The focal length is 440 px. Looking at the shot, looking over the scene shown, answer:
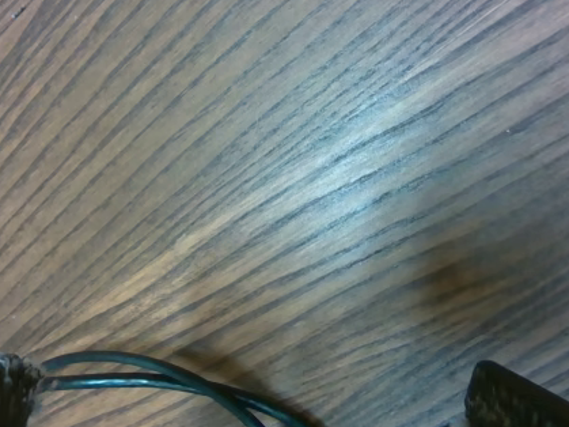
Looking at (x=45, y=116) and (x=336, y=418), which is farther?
(x=45, y=116)

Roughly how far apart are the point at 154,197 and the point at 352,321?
8.4 centimetres

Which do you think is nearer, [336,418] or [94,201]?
[336,418]

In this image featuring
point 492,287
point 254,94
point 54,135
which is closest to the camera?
point 492,287

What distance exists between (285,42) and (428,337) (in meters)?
0.10

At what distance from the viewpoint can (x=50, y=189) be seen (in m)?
0.18

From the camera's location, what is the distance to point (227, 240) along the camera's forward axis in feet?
0.51

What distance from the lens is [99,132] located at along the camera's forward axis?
169mm

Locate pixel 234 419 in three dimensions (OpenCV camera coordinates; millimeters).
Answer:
(-18, 73, 154)

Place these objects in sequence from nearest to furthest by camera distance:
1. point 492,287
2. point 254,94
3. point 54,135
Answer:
point 492,287, point 254,94, point 54,135

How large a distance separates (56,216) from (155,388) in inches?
3.14

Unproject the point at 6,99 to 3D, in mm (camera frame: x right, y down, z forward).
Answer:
(-121, -49, 182)

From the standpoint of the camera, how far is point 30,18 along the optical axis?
17.9cm

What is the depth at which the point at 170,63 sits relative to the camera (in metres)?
0.16

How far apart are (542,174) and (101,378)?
0.17m

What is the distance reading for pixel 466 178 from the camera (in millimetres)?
134

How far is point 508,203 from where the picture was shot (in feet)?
0.43

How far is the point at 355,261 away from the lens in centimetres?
14.2

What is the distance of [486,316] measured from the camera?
0.13 m

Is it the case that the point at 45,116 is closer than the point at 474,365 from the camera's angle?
No

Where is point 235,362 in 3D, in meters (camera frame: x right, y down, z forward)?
(-0.017, 0.052, 0.153)

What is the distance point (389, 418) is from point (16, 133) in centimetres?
18.2

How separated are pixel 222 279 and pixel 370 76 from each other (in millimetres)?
84
